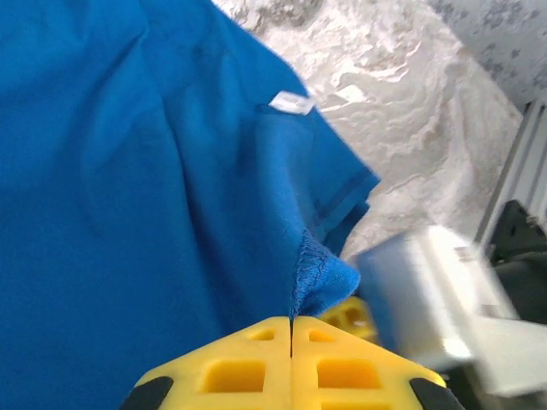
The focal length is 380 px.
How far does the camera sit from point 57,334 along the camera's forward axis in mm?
217

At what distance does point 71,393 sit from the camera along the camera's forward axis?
211 millimetres

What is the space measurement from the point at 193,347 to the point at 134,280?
0.182 feet

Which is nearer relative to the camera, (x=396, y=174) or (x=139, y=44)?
(x=139, y=44)

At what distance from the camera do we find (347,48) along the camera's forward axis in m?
0.389

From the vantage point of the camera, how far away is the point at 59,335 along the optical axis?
21.7 cm

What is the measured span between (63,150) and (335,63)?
260 mm

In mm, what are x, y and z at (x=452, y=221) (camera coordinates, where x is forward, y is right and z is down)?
(387, 186, 17)

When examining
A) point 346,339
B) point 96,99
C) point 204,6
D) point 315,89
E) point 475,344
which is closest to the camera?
point 346,339

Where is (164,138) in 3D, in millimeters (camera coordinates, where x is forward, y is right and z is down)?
(266, -76, -47)

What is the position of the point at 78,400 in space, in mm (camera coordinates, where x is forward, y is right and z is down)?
(211, -107, 108)

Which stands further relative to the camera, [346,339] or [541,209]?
[541,209]

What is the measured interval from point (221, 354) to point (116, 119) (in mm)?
225

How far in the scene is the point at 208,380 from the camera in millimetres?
68

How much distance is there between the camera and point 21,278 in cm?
21.8

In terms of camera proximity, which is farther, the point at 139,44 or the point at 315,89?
the point at 315,89

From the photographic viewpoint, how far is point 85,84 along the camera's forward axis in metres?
0.256

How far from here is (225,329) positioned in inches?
9.57

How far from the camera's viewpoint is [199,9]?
308 millimetres

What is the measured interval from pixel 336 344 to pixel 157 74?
0.260 metres

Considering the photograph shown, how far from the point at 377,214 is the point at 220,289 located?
166 mm

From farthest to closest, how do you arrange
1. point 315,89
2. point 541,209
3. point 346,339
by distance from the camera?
point 541,209 → point 315,89 → point 346,339

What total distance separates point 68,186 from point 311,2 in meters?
0.298
